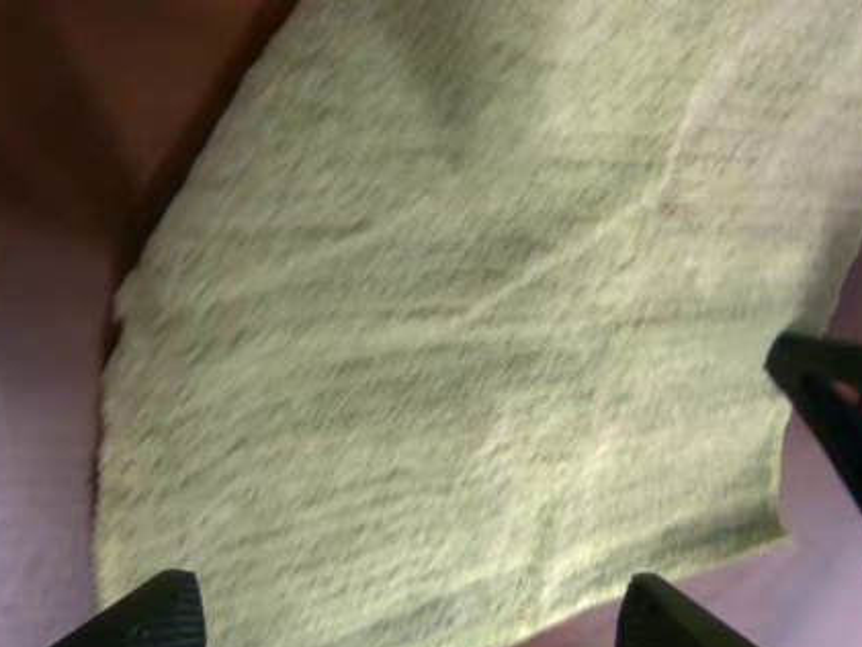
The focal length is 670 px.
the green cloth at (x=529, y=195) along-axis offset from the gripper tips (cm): 10.0
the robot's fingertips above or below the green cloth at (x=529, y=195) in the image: below
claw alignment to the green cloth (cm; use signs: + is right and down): +3.2, -3.8
